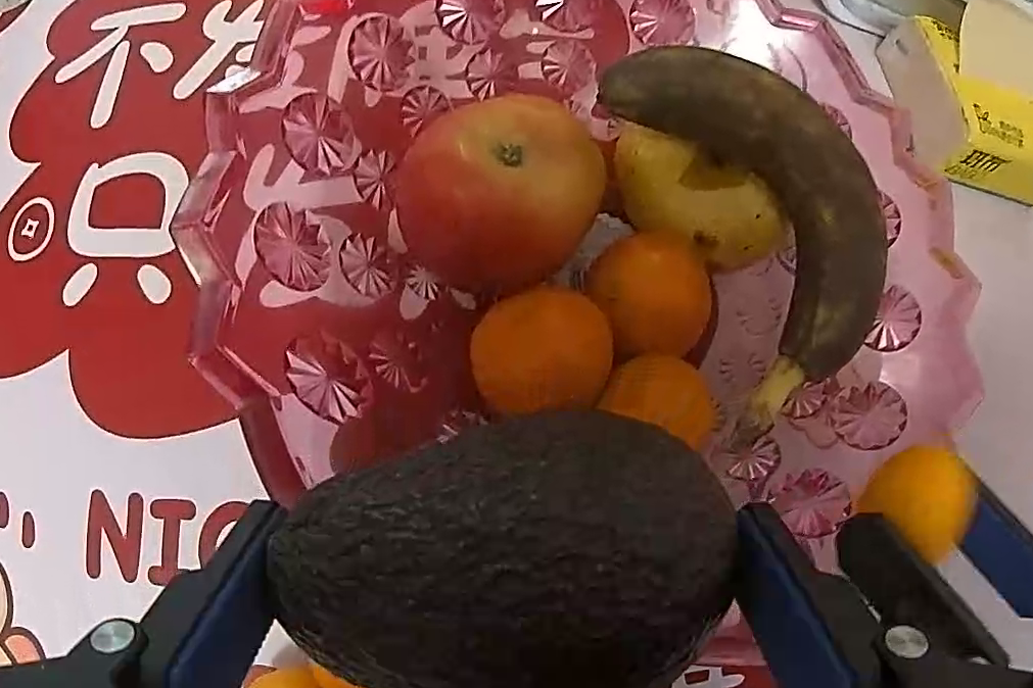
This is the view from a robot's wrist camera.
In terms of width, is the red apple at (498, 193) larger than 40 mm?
Yes
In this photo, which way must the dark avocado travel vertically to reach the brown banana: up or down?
Up
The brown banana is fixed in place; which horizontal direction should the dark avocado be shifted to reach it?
Right
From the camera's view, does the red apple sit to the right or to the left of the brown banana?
Left
